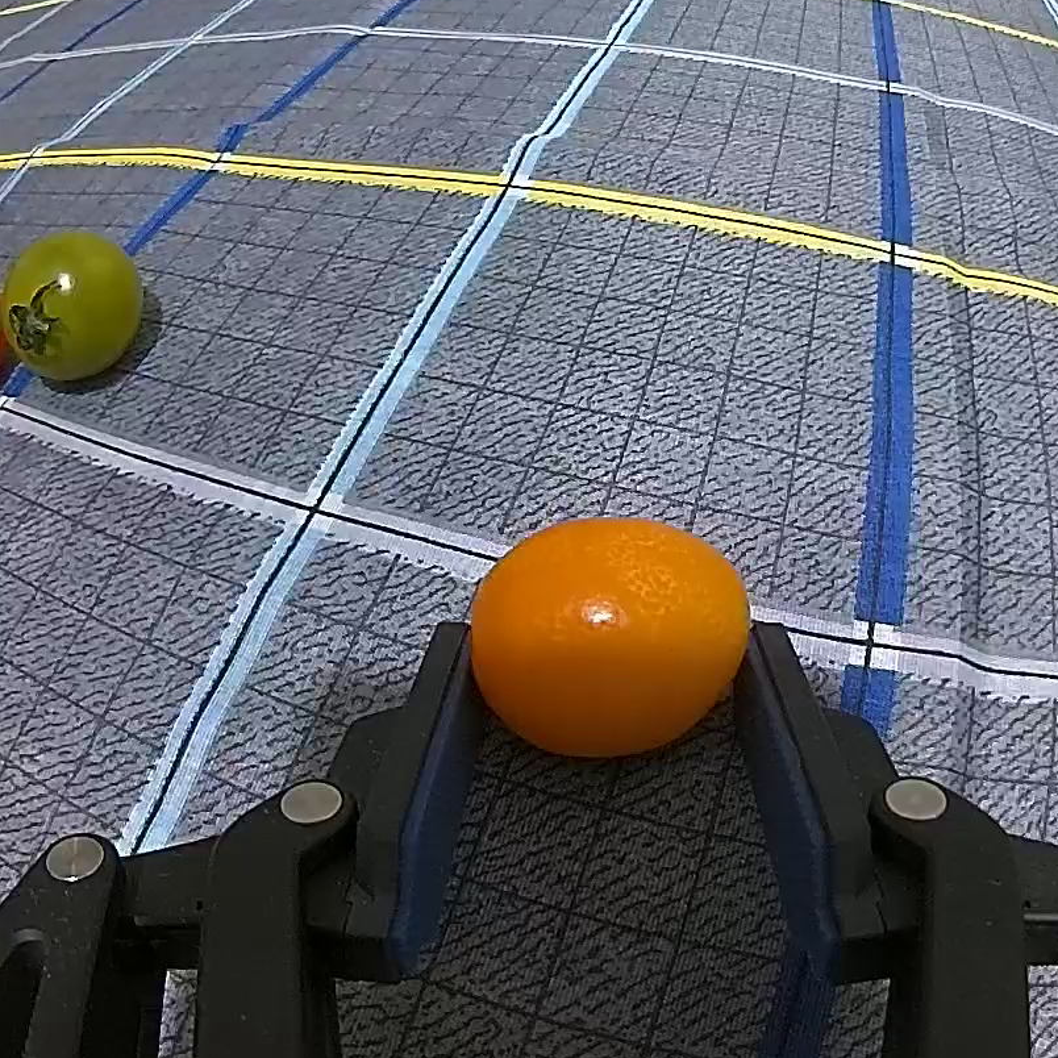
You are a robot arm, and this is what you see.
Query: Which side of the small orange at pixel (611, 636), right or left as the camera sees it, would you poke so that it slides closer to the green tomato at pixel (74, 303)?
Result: right
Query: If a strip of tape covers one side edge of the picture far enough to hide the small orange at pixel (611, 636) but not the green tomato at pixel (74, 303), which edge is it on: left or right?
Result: right
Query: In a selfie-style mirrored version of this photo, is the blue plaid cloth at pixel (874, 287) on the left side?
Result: yes
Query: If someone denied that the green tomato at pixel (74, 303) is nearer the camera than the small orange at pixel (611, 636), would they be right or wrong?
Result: right
